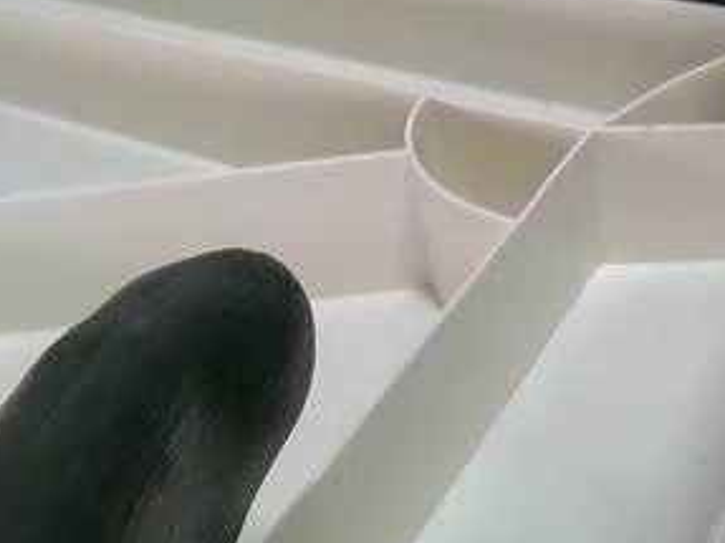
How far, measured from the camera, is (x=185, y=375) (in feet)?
0.26

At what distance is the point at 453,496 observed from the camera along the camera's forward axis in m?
0.16

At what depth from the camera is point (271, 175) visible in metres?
0.19

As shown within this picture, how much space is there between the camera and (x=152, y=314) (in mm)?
83

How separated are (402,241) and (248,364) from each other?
0.373 ft

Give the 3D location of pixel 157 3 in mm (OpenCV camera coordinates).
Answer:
(-53, -71, 277)

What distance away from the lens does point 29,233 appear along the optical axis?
20.7 centimetres

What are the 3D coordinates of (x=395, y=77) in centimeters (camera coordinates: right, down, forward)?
(0.9, -4.7, 24.5)

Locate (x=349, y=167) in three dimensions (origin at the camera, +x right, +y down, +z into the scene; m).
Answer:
(-0.002, -0.020, 0.193)

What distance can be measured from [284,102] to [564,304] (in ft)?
0.30

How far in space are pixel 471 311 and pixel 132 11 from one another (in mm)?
163

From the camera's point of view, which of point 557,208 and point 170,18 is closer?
point 557,208

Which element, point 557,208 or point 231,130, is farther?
point 231,130

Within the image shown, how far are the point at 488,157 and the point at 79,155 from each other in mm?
107

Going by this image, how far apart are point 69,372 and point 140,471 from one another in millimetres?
10

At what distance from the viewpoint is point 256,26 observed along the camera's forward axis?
0.26 m

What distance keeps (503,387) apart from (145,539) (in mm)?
110

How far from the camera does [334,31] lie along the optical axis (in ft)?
0.83

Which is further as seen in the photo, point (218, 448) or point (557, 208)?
point (557, 208)

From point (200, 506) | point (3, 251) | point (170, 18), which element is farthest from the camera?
point (170, 18)

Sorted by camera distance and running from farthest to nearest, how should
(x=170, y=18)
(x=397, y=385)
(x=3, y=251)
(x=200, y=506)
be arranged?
(x=170, y=18)
(x=3, y=251)
(x=397, y=385)
(x=200, y=506)

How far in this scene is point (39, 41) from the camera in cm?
27.3

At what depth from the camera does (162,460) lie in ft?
0.23
